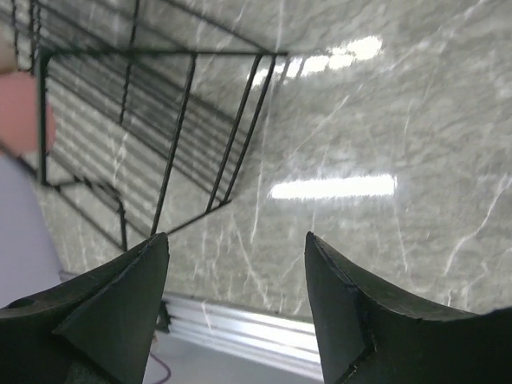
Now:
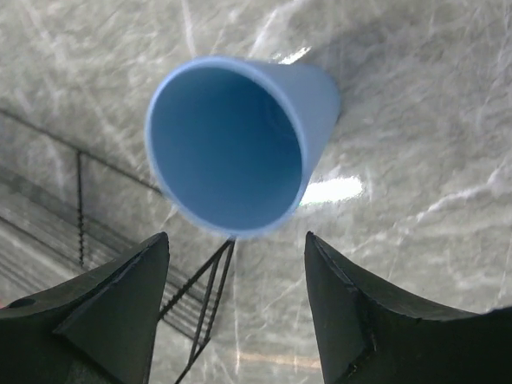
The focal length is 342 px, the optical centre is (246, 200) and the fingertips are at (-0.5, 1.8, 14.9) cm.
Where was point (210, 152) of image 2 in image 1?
out of view
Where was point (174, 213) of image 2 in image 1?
[220, 50]
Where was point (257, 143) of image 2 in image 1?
out of view
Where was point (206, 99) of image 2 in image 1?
out of view
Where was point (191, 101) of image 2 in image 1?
out of view
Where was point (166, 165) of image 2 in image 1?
out of view
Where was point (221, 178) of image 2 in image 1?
out of view
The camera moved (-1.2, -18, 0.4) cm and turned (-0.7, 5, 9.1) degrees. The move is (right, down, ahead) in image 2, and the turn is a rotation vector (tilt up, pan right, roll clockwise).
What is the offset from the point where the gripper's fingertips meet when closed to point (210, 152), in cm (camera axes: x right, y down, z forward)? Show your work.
In image 1: out of view, so can't triangulate
Depth ≈ 20.8 cm
Right of the camera = (x - centre x) × depth / focal length = (210 - 246) × 20.8 / 342 = -2.2 cm
Down from the camera = (y - centre y) × depth / focal length = (152 - 200) × 20.8 / 342 = -2.9 cm
From the fingertips = (right, down, depth) - fingertips = (-2.2, -2.9, 20.8) - (-0.5, 1.8, 14.9) = (-1.7, -4.7, 5.9) cm
Is that point where the fingertips would close? no
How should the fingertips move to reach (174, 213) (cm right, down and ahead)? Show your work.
In image 1: (220, 50)
Lens distortion: small
Without the rotation = (220, 50) rotated by (0.7, -5, -9.1) degrees = (165, 51)
Disparity in y = 51 - 213 = -162 px
Pixels from centre = 51 - 200 = -149 px
Depth = (focal length × move down - pixels from centre × move ahead) / disparity = (342 × (-18) - (-149) × 0.4) / (-162) = (-6156 - (-59.6)) / (-162) = -6096.4 / (-162) = 37.6 cm
Right of the camera = (x - centre x) × depth / focal length = (174 - 246) × 37.6 / 342 = -7.9 cm
Down from the camera = (y - centre y) × depth / focal length = (213 - 200) × 37.6 / 342 = 1.4 cm
From the fingertips = (right, down, depth) - fingertips = (-7.9, 1.4, 37.6) - (-0.5, 1.8, 14.9) = (-7.4, -0.4, 22.7) cm
Is that point where the fingertips would close? no
